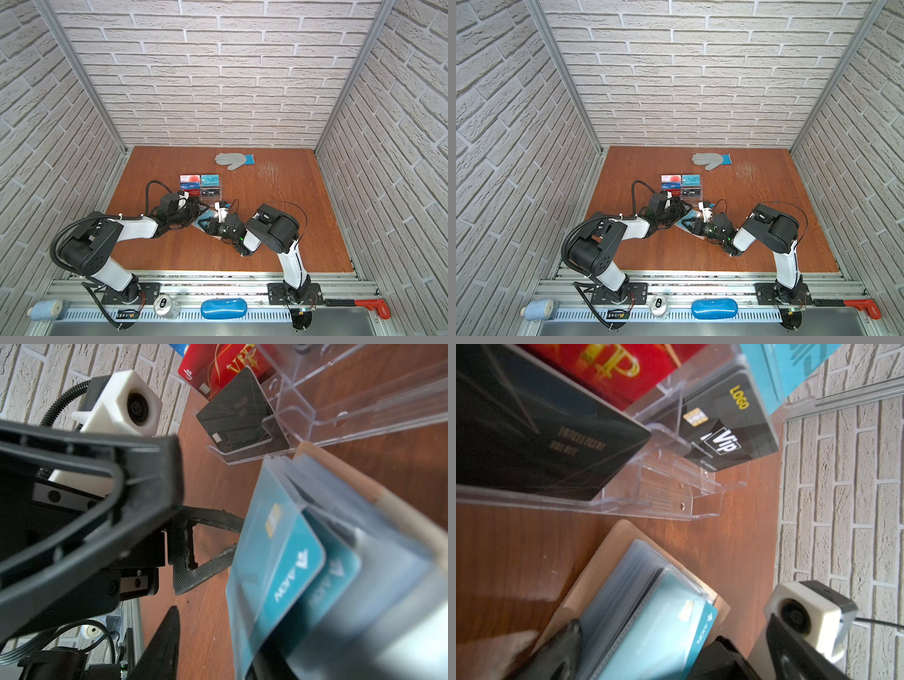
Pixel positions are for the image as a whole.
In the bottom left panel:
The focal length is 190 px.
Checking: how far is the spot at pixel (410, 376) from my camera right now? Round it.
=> 3 inches
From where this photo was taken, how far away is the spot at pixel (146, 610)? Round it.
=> 13 inches
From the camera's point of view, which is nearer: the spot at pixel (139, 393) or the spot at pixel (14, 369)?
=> the spot at pixel (139, 393)
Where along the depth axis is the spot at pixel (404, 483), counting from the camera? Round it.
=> 3 inches
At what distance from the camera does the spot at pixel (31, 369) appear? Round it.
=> 16 inches
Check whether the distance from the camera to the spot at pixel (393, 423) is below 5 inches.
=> yes
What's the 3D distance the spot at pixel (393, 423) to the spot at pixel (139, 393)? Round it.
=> 5 inches
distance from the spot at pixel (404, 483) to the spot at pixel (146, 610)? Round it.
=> 15 inches
